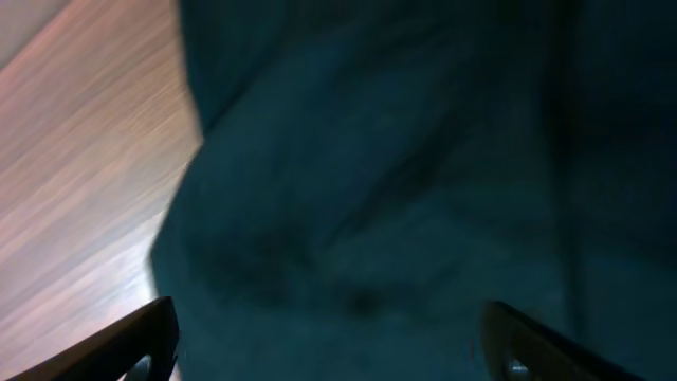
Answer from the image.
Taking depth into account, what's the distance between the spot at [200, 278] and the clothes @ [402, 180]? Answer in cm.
18 cm
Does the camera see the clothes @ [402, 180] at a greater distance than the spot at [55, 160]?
no
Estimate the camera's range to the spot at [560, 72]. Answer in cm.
20 cm
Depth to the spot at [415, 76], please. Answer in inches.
9 in
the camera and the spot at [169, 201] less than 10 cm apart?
no
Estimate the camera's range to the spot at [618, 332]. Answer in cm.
19 cm
